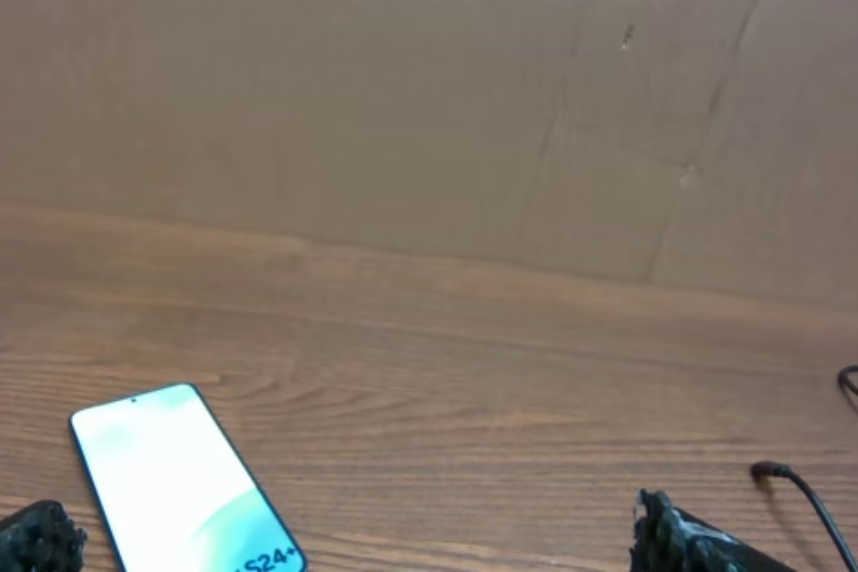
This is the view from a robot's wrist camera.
the phone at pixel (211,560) approach depth from the gripper tips	12 cm
the phone left or right of hand	Left
